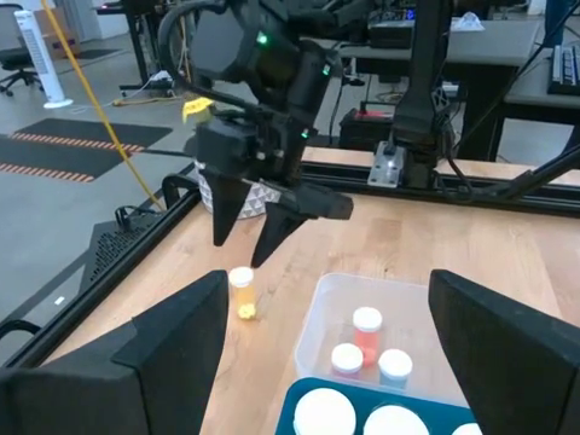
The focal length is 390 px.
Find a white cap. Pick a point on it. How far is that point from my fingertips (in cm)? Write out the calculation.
Where the fingertips would meet: at (331, 289), depth ≈ 11.0 cm
White cap: at (325, 416), depth ≈ 28.3 cm
Forward = object depth - fingertip depth = 28.3 - 11.0 = 17.3 cm
Right of the fingertips ≈ 1.2 cm
Down from the fingertips ≈ 12.3 cm
Straight-line distance = sqrt(forward^2 + right^2 + down^2) = sqrt(17.3^2 + 1.2^2 + 12.3^2) = 21.3 cm
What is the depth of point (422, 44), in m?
0.530
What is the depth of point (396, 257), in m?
0.536
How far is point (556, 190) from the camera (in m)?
0.626
